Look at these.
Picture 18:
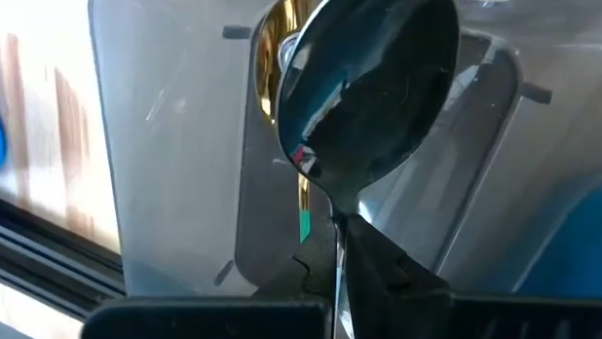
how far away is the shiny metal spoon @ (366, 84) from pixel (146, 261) 226 millimetres
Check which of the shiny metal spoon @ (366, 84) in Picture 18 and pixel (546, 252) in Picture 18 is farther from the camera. Pixel (546, 252) in Picture 18
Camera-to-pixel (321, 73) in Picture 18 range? 95 millimetres
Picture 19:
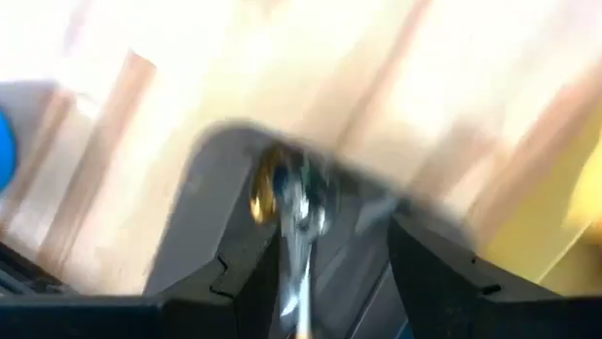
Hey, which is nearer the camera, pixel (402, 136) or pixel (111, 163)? Pixel (402, 136)
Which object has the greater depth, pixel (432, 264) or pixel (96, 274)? Pixel (96, 274)
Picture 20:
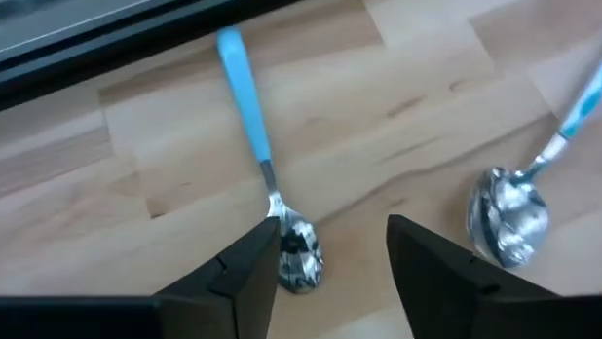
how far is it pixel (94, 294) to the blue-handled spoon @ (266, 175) 108 millimetres
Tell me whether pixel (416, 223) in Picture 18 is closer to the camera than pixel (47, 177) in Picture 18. Yep
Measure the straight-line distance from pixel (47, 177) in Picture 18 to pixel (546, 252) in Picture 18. 325 millimetres
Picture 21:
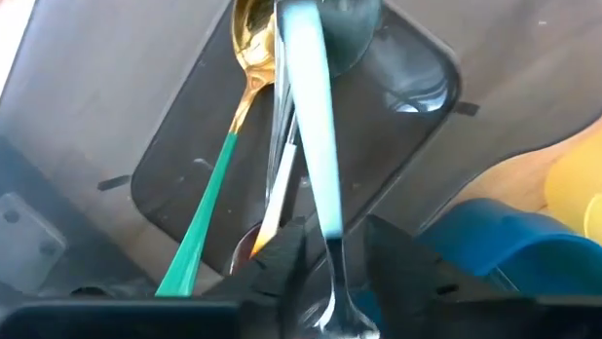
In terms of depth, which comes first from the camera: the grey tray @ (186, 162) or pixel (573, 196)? Pixel (573, 196)
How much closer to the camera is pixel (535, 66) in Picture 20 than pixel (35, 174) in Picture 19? 76 millimetres
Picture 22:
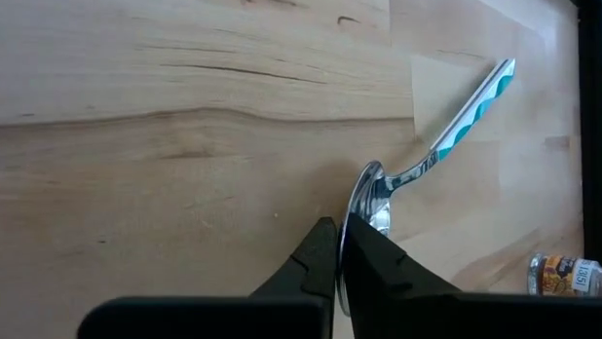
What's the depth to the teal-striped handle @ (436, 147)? 148 millimetres
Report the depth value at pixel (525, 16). 231 millimetres
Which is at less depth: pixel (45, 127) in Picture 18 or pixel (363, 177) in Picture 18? Pixel (363, 177) in Picture 18
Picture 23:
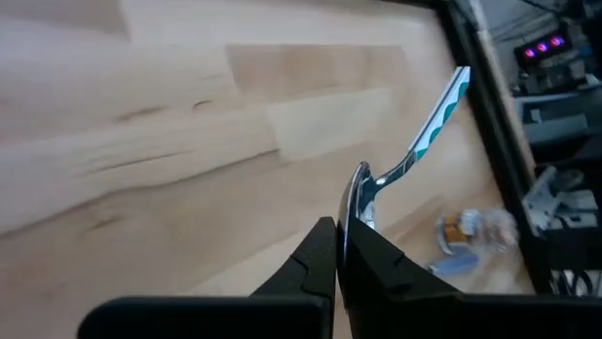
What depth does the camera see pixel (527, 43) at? 2710 millimetres
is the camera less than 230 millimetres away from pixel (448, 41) Nope
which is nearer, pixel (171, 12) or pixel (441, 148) Pixel (171, 12)
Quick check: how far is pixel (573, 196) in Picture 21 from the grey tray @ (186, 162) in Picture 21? 201 millimetres
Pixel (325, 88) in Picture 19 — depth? 216 millimetres
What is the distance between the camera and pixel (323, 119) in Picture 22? 113 millimetres
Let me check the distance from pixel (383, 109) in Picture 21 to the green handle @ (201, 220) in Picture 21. 104 millimetres
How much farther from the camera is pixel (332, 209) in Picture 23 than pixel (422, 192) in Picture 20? 62 millimetres
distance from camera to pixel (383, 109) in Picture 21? 160 millimetres
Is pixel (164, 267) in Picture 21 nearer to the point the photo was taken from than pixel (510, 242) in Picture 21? Nope
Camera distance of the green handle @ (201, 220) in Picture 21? 147 millimetres
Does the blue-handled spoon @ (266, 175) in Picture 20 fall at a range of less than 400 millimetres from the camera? Yep
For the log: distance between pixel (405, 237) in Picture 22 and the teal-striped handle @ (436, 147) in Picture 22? 45 millimetres
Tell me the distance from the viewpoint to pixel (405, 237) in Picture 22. 142 millimetres
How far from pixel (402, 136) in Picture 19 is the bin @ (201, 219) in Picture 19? 161 millimetres
